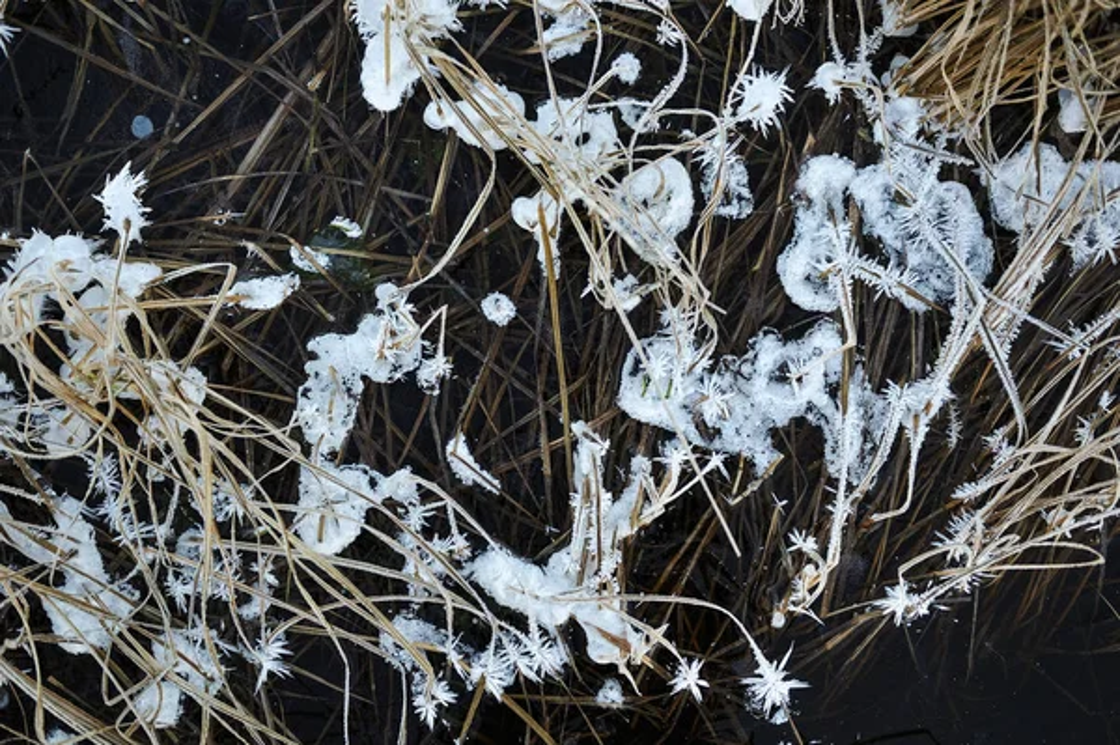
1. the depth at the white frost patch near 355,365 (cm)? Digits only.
59.9
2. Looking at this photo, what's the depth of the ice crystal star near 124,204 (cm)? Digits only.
58.2
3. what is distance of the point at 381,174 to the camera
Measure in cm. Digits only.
60.1
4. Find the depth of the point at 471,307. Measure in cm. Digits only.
60.2
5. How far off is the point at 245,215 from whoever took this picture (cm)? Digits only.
59.7
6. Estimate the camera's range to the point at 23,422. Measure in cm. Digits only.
59.6
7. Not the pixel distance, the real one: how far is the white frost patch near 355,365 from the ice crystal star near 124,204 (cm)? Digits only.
11.5
